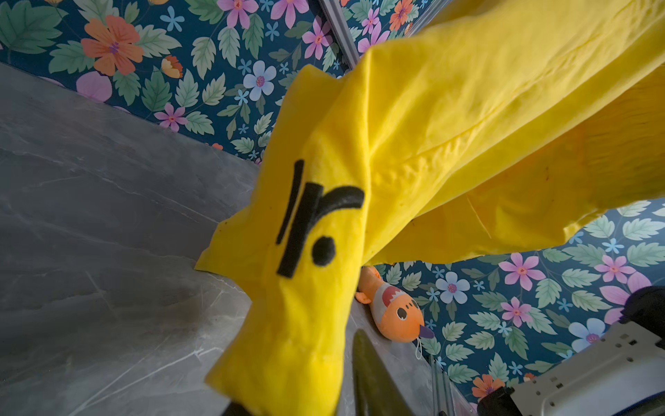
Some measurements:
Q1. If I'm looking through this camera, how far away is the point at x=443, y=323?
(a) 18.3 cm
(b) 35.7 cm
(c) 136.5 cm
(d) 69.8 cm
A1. d

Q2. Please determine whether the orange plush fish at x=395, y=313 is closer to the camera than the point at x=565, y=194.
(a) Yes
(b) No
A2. b

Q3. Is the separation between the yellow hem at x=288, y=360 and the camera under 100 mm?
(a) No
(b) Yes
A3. b

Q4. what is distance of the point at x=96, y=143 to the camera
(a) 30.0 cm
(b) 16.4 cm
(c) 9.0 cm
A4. a

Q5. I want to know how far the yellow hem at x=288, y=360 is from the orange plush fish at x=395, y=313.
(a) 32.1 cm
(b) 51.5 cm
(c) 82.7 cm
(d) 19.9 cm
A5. b

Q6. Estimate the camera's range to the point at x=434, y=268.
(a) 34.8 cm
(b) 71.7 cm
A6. b

